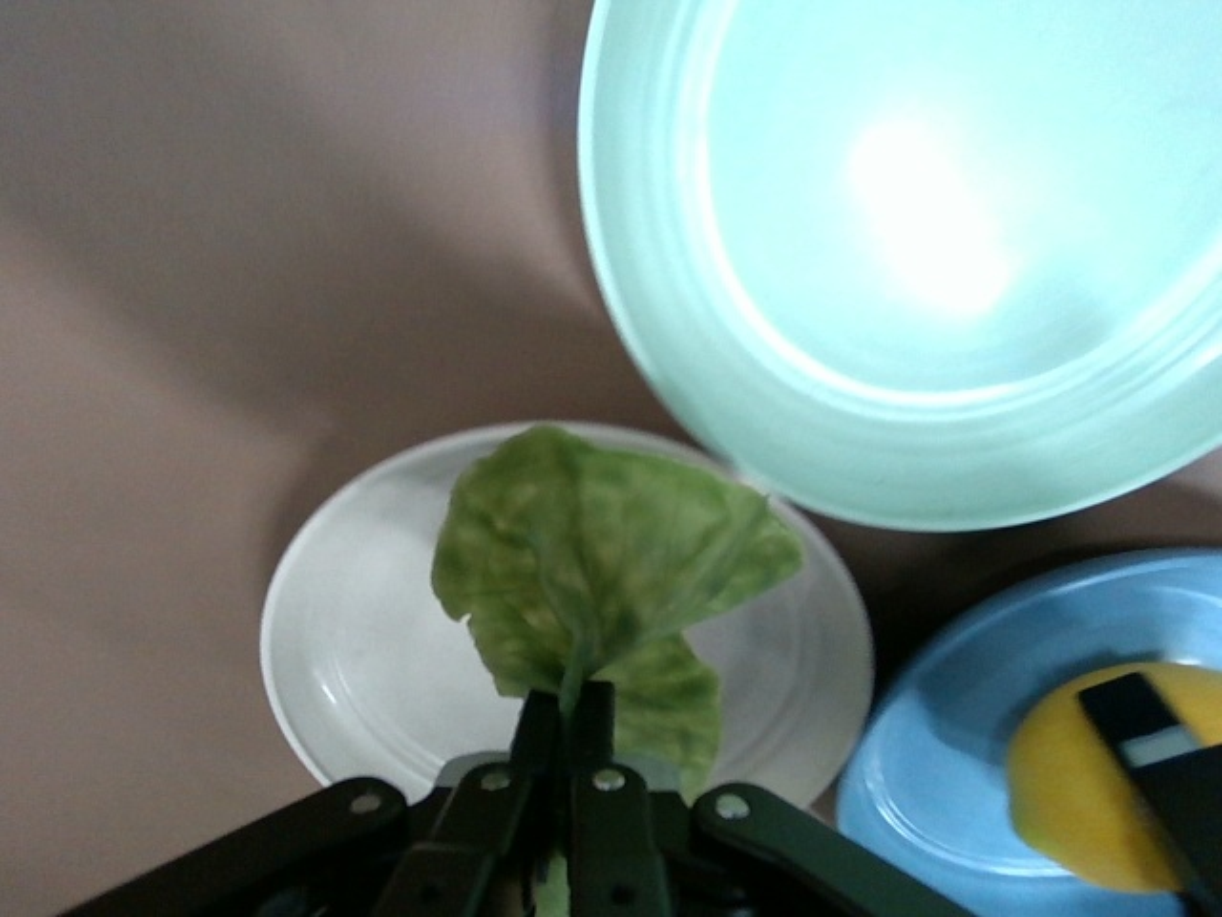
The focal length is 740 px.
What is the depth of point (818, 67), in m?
0.171
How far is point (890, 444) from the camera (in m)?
0.209
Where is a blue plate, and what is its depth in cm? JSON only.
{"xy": [923, 788], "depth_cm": 28.3}
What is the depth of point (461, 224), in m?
0.194
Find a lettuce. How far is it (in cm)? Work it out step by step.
Location: (579, 558)
Opposite edges: (554, 692), (657, 457)
Size in pixels = √((657 − 554)² + (692 − 457)²) = 257 px
Actual size ≈ 5.4 cm
Depth = focal length × actual size ÷ size in pixels = 740 × 5.4 ÷ 257 = 15.5 cm
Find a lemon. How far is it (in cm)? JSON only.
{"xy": [1075, 810], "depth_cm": 23.0}
